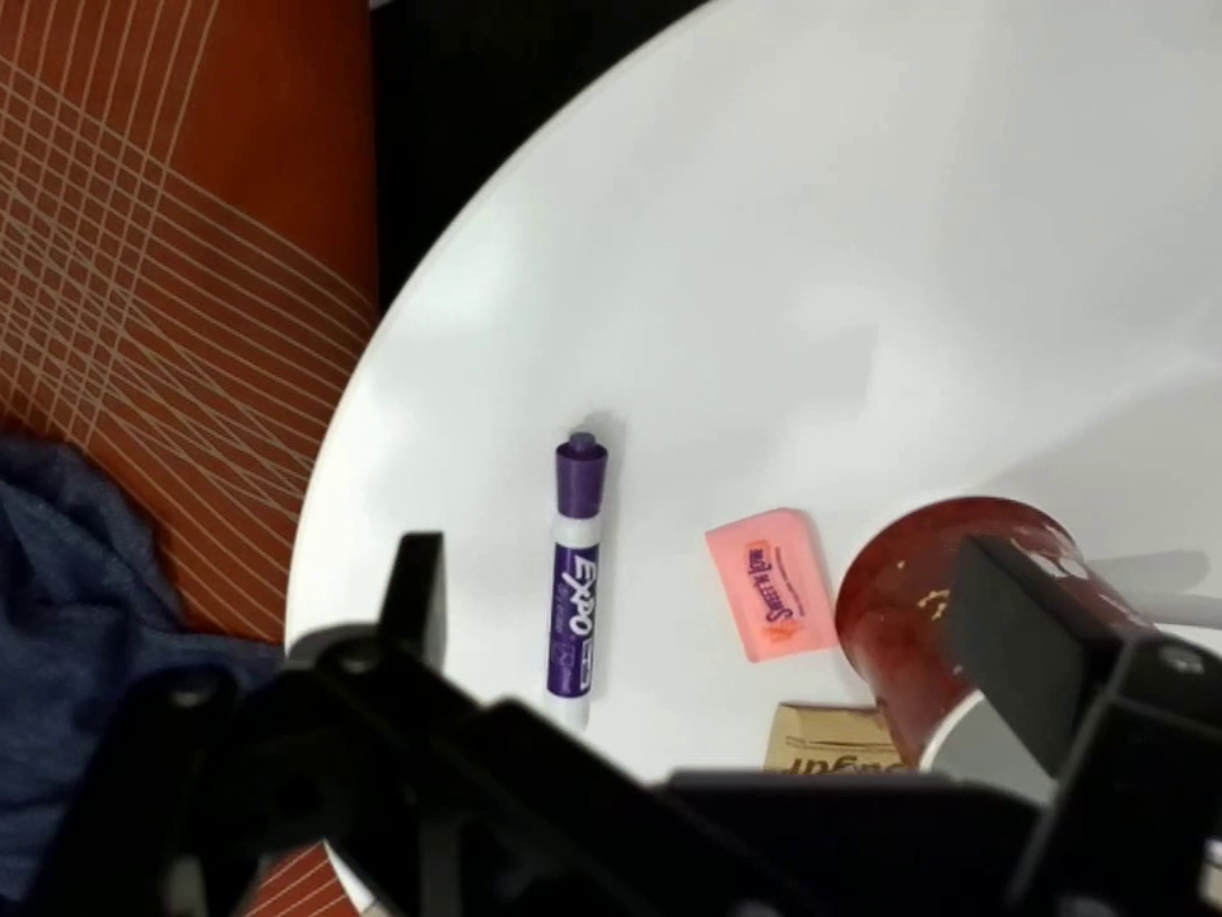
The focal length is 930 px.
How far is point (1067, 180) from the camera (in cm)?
28.5
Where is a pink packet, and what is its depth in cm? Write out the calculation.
Position in the image: (773, 583)
Opposite edges: (729, 601), (822, 572)
Span in pixels = sqrt((822 - 729)**2 + (601 - 572)**2) = 97 px
Actual span ~ 3.6 cm
Distance from the camera = focal length * actual span / span in pixels = 930 * 3.6 / 97 = 34.5 cm
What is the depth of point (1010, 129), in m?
0.279
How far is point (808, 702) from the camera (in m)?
0.371
